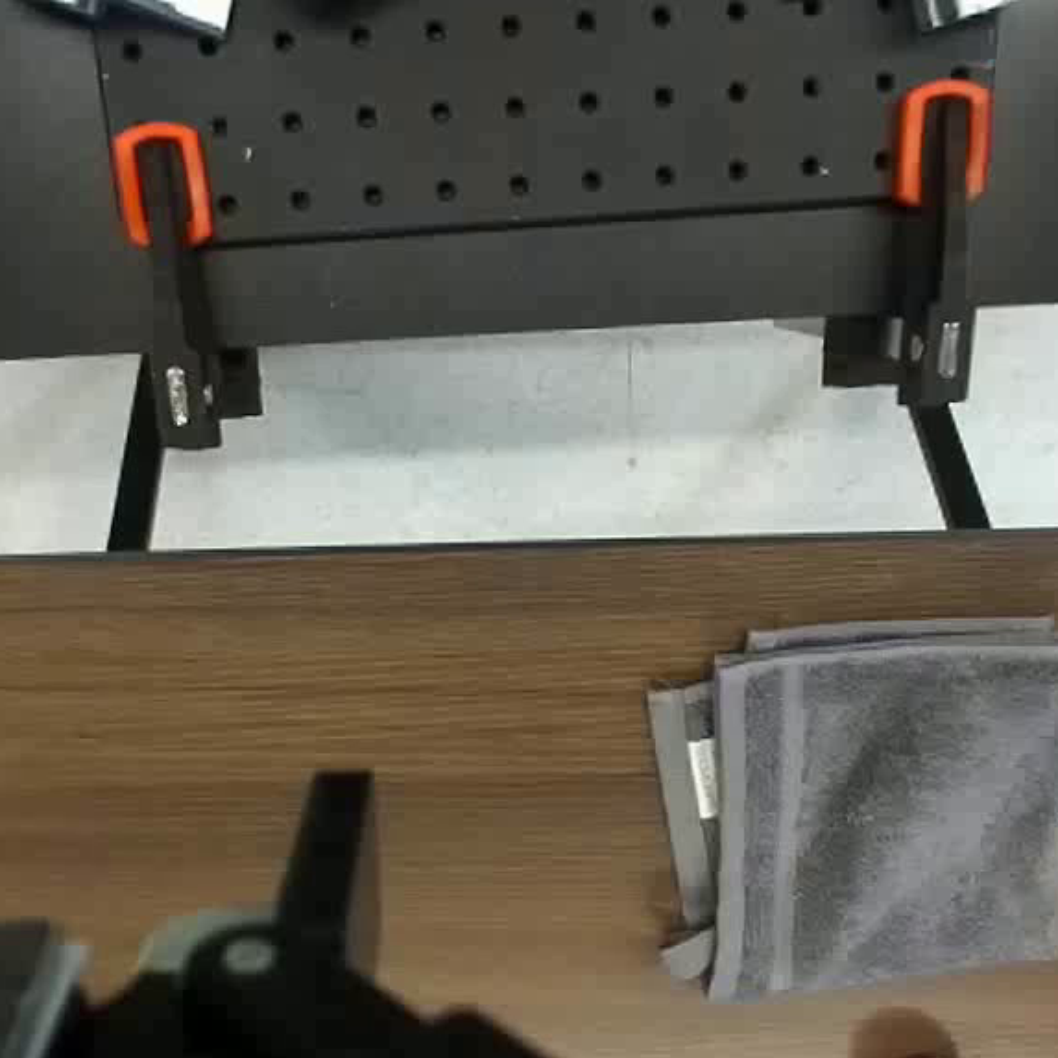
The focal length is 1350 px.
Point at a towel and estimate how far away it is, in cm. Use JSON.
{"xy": [913, 811], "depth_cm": 59.8}
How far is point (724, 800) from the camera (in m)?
0.606
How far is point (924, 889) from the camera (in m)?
0.603
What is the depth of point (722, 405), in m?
1.302
